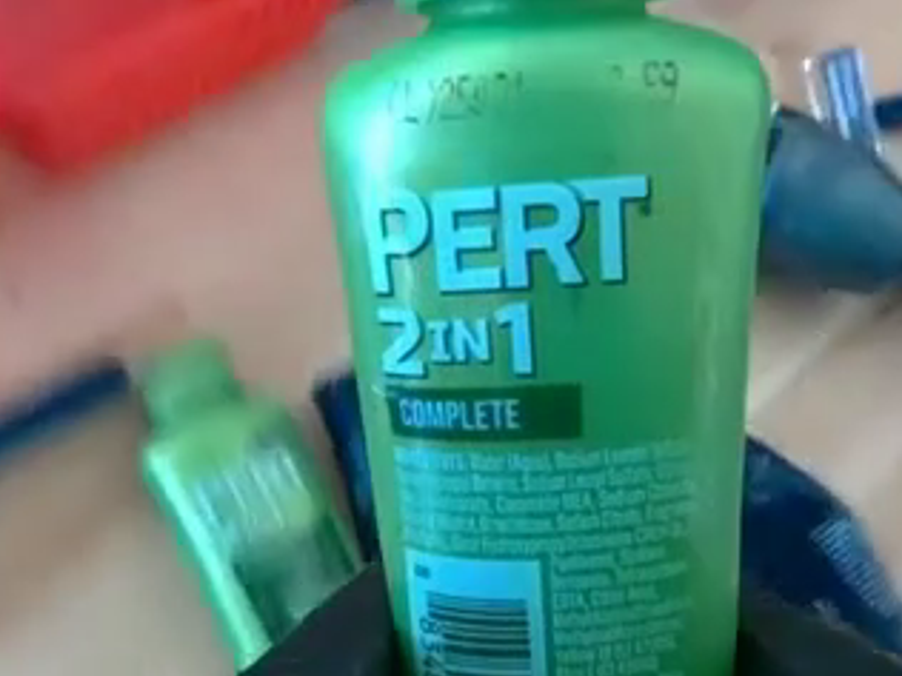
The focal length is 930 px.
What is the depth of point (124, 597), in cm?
22.2
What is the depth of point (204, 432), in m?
0.215
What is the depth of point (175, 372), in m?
0.228
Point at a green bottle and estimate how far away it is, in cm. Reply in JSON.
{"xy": [549, 135], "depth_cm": 6.7}
